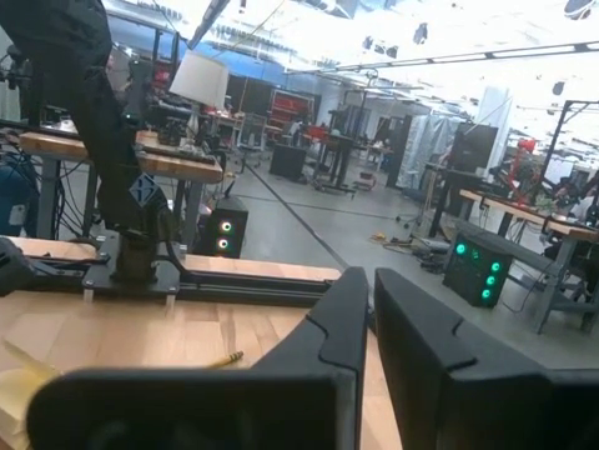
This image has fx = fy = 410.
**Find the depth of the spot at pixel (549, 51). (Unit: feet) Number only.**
13.2

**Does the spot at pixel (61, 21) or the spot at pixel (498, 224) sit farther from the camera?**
spot at pixel (498, 224)

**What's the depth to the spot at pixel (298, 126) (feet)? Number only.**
17.2

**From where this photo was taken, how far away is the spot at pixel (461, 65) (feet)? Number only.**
15.6

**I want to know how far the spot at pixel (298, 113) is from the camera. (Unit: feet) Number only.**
17.1

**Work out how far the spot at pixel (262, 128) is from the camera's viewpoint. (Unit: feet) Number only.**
16.9

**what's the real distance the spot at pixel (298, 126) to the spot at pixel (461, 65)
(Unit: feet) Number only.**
7.0

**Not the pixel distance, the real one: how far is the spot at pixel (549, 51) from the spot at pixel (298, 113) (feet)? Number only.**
9.5

